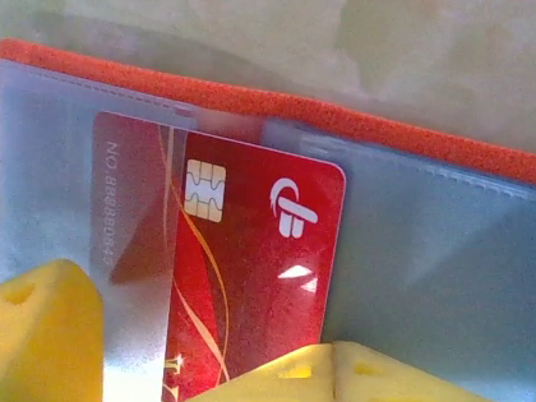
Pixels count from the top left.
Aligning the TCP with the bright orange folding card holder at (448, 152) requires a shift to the right.
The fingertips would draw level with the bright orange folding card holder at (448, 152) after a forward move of 1.1 cm.
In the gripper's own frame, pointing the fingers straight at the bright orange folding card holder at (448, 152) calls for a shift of 2.0 cm to the right and 3.9 cm up.
